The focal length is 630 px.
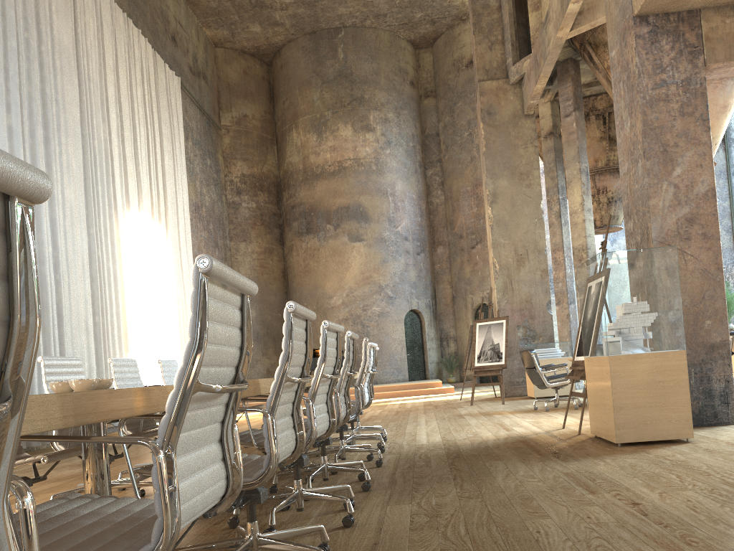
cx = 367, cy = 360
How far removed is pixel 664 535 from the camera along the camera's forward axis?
8.32 ft

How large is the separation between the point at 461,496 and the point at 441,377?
57.6 feet

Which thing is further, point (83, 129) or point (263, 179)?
point (263, 179)

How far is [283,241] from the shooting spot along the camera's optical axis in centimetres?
2165

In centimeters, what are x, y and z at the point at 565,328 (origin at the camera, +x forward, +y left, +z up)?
(1371, -431, 71)

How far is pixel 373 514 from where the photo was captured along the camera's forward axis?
3.32m

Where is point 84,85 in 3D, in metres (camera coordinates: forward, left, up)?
(11.30, 5.06, 4.94)

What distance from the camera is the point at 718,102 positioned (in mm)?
9759

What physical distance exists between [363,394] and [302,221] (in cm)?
1553

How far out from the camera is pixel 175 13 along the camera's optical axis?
16.9 meters

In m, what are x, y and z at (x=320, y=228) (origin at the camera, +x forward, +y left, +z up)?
(19.87, 1.46, 4.17)

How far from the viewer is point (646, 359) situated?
4.95 metres

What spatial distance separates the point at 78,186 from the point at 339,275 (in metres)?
9.77

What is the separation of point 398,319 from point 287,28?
966 cm

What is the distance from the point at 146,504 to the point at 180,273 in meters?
14.2

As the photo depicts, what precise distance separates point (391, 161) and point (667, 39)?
14.6 meters

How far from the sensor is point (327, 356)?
10.6ft

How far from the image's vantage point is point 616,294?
2003 inches

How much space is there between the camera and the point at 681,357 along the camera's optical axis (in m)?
4.93

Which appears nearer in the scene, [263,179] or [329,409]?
[329,409]

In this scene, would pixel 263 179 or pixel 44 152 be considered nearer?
pixel 44 152

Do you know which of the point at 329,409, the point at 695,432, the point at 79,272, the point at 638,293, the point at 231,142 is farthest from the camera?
the point at 638,293

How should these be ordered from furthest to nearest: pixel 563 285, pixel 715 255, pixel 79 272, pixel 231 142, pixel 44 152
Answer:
pixel 231 142, pixel 563 285, pixel 79 272, pixel 44 152, pixel 715 255
